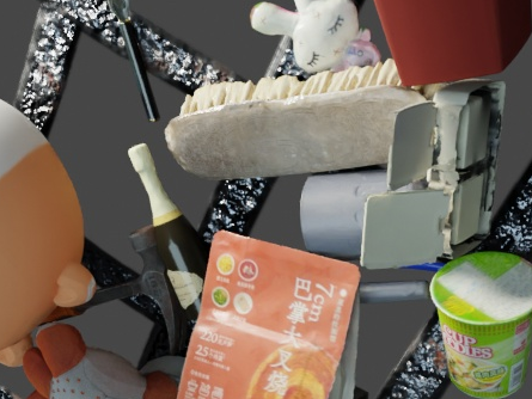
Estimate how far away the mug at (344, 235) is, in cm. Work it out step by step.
Edge pixels: (331, 174), (379, 302)
Real size across the view ≈ 12.6 cm
Apparent size = √((379 − 331)² + (302 − 174)²) = 137 px
Focal length ≈ 1100 px
Distance = focal length × real size ÷ apparent size = 1100 × 12.6 ÷ 137 = 101.2 cm
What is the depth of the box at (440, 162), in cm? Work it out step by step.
Edge pixels: (439, 85), (421, 264)
Real size across the view ≈ 14.9 cm
Apparent size = √((439 − 421)² + (264 − 85)²) = 180 px
Distance = focal length × real size ÷ apparent size = 1100 × 14.9 ÷ 180 = 91.1 cm
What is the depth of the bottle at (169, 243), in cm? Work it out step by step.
Edge pixels: (130, 147), (198, 314)
Real size across the view ≈ 18.4 cm
Apparent size = √((198 − 130)² + (314 − 147)²) = 180 px
Distance = focal length × real size ÷ apparent size = 1100 × 18.4 ÷ 180 = 112.4 cm
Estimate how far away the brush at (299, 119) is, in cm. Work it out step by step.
Edge pixels: (163, 133), (435, 94)
Real size across the view ≈ 25.0 cm
Apparent size = √((435 − 163)² + (133 − 94)²) = 275 px
Distance = focal length × real size ÷ apparent size = 1100 × 25.0 ÷ 275 = 100.0 cm
